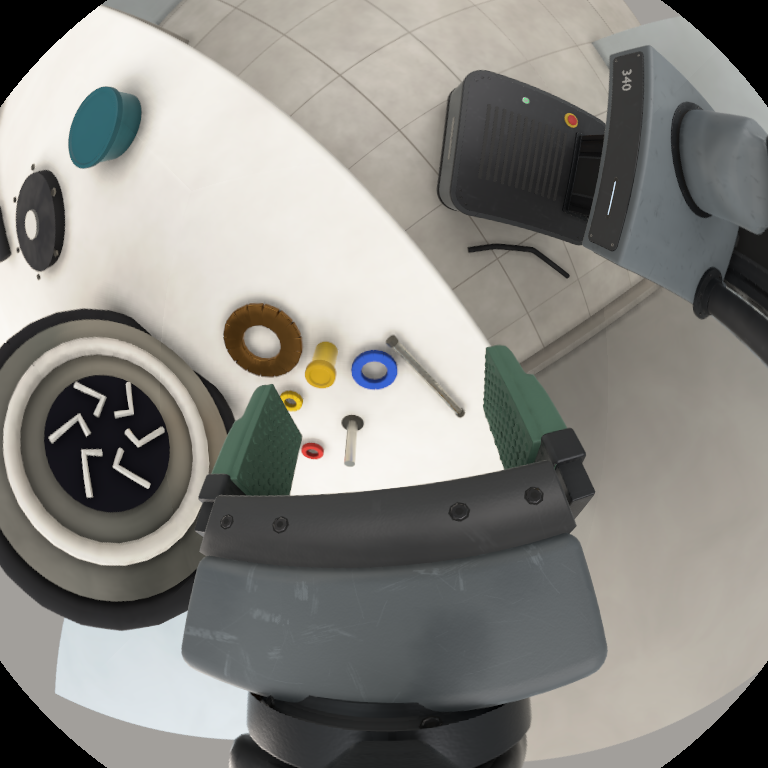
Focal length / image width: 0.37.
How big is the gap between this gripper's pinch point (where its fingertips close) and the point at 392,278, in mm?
213

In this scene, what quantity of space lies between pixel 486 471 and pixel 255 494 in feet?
1.831

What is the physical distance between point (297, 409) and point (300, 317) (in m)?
0.145

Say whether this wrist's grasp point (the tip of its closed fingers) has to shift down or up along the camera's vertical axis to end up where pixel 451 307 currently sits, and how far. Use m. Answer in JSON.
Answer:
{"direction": "up", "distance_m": 0.098}

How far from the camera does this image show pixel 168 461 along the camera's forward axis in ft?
0.881

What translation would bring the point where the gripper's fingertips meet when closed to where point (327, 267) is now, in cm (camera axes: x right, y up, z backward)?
(-6.2, 13.5, -16.2)

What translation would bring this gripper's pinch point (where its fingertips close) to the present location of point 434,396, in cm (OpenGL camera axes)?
(7.6, -1.2, -28.8)

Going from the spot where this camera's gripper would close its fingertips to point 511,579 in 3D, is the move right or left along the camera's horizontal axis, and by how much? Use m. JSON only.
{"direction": "right", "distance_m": 0.025}

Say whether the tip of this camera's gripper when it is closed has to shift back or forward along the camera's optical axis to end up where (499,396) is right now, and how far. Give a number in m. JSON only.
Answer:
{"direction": "back", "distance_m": 0.027}

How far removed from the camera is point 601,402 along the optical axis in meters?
0.910

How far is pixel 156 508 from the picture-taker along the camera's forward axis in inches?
9.04

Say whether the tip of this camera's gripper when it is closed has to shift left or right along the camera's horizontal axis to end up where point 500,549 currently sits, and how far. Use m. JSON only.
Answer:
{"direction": "right", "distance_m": 0.025}

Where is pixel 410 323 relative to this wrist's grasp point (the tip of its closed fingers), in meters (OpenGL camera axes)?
(0.033, 0.080, -0.210)

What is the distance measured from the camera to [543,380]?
3.882 feet

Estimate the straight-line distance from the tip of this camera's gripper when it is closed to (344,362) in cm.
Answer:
25.3

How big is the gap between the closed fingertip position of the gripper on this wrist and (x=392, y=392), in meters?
0.281

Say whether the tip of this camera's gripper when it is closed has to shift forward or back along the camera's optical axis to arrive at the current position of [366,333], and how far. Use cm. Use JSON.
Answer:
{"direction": "forward", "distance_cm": 21.8}

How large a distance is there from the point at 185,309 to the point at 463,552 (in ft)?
1.341

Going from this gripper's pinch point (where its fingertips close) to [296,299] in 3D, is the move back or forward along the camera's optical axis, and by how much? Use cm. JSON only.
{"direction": "forward", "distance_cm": 18.5}

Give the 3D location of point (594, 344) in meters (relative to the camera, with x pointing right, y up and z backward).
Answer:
(0.978, 0.184, -1.068)
